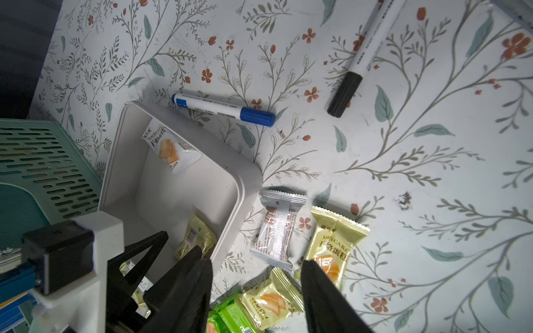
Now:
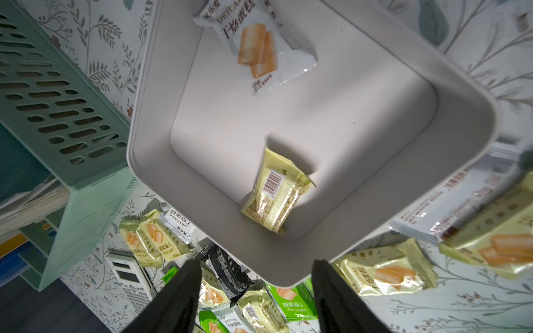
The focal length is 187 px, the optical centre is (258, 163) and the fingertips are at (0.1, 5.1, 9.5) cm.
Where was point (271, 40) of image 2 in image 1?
[174, 145]
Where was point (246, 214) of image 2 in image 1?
[175, 256]
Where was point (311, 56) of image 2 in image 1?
[197, 151]
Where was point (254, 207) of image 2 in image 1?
[180, 252]
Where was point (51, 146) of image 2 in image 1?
[50, 201]
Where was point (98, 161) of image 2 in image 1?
[77, 211]
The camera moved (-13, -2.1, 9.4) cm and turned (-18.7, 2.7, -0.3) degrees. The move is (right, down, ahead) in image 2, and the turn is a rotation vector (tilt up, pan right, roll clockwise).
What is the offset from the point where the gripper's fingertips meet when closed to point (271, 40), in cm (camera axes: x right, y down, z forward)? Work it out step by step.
In image 1: (174, 145)
Lens distortion: small
Without the rotation = (174, 145) rotated by (18.7, -2.7, 0.3) degrees = (155, 77)
Parallax in x = 155 - 271 = -116 px
Pixels from centre = 155 - 258 = -103 px
Depth = (focal length × move right - pixels from centre × move ahead) / parallax = (187 × (-13) - (-103) × 9.4) / (-116) = (-2431 - (-968.2)) / (-116) = -1462.8 / (-116) = 12.6 cm
Right of the camera ≈ 0.9 cm
Down from the camera ≈ -7.7 cm
From the fingertips = (right, down, depth) - fingertips = (0.9, -7.7, 12.6) - (0.1, 5.1, 9.5) = (0.8, -12.8, 3.1) cm
Between the fingers? no
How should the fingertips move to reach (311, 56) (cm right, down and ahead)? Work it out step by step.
In image 1: (197, 151)
Lens distortion: small
Without the rotation = (197, 151) rotated by (18.7, -2.7, 0.3) degrees = (182, 85)
Parallax in x = 182 - 311 = -129 px
Pixels from centre = 182 - 258 = -76 px
Depth = (focal length × move right - pixels from centre × move ahead) / parallax = (187 × (-13) - (-76) × 9.4) / (-129) = (-2431 - (-714.4)) / (-129) = -1716.6 / (-129) = 13.3 cm
Right of the camera ≈ 3.8 cm
Down from the camera ≈ -7.1 cm
From the fingertips = (right, down, depth) - fingertips = (3.8, -7.1, 13.3) - (0.1, 5.1, 9.5) = (3.7, -12.2, 3.8) cm
Between the fingers? no
